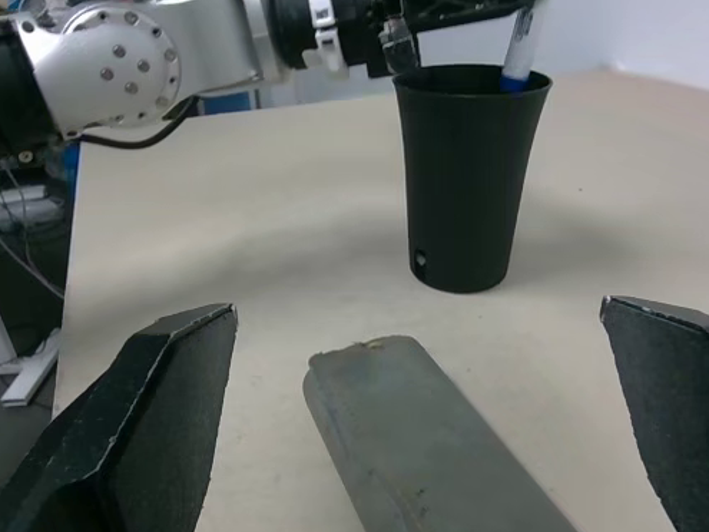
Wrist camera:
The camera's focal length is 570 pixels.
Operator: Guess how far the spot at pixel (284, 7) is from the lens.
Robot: 25.8 centimeters
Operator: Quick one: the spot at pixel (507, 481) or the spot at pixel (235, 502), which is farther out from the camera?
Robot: the spot at pixel (235, 502)
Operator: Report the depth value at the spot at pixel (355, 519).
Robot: 18.8 centimeters
